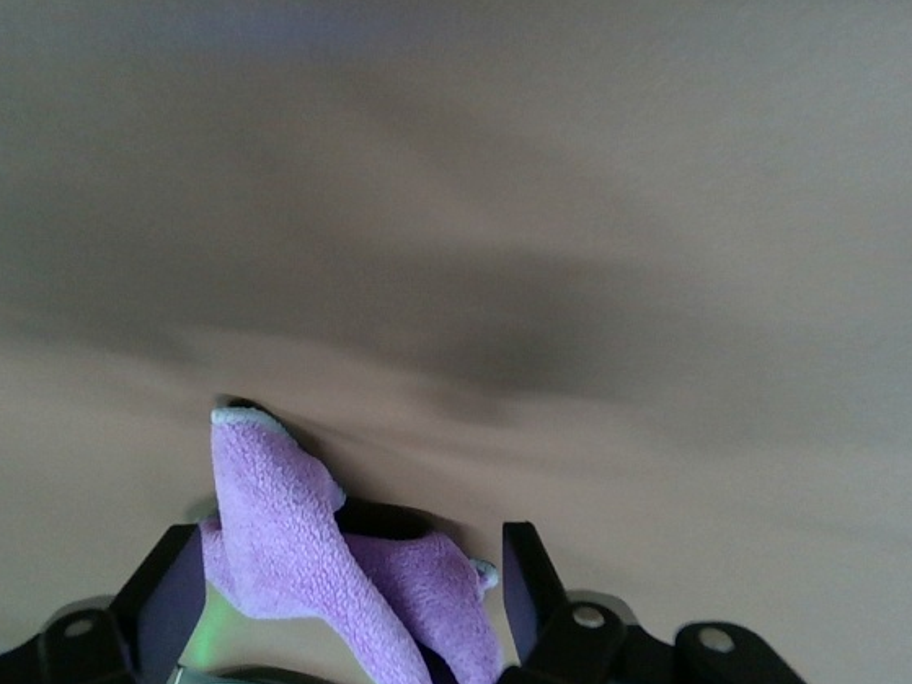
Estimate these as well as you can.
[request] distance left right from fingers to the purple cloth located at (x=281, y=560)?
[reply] 0.026 m left.
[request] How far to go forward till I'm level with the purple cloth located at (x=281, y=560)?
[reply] About 0.040 m.
